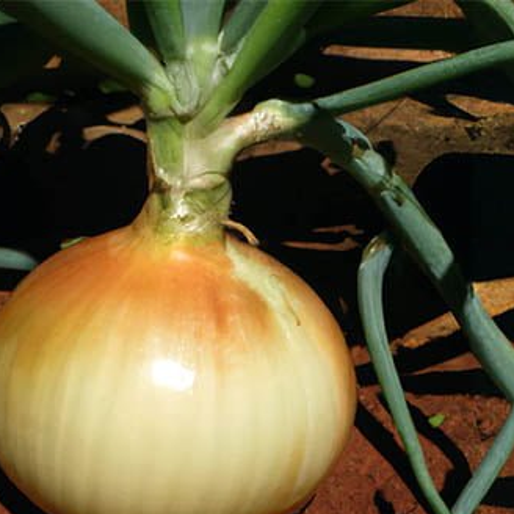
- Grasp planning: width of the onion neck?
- 2.1 cm.
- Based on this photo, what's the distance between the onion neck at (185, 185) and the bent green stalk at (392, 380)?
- 7.5 cm.
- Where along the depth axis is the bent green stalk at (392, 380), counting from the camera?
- 47.3 cm.
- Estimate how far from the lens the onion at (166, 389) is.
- 44.6 cm.
